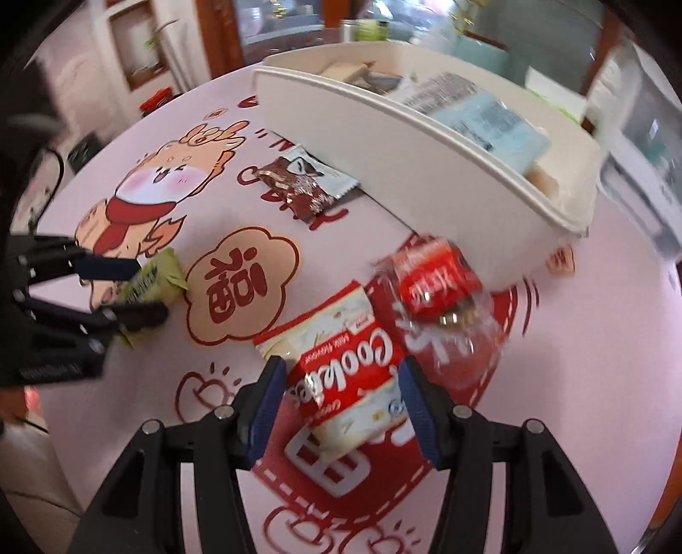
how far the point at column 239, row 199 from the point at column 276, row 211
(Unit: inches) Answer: 1.6 inches
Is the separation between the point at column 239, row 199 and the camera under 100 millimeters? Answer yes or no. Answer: no
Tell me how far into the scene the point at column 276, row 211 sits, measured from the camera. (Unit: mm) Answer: 186 millimeters
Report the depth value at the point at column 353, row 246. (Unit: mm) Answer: 170 millimeters
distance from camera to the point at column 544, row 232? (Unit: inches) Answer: 3.4 inches
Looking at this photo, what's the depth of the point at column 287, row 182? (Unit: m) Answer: 0.181 meters
